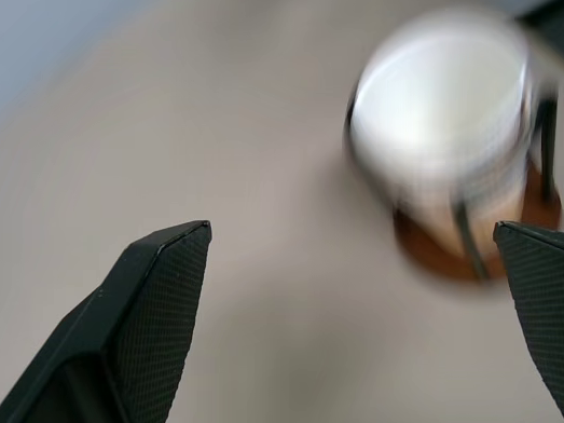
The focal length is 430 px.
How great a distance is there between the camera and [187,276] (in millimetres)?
88

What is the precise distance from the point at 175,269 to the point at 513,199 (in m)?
0.18

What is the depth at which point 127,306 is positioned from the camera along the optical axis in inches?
2.52

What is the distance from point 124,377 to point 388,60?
0.640 ft

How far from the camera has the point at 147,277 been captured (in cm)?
6.9

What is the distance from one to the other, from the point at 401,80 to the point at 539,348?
154mm

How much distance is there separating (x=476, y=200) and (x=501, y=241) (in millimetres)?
95

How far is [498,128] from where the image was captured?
0.566ft

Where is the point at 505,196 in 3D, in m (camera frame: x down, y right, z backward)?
(-0.007, 0.106, -0.196)

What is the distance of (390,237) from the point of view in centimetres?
30.0

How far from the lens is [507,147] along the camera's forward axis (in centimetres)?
17.4

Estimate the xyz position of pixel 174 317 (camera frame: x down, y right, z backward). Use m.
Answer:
(0.019, -0.020, -0.079)

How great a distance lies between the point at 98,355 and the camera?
5.8 cm

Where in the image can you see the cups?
(442, 116)

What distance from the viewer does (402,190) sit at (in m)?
0.21
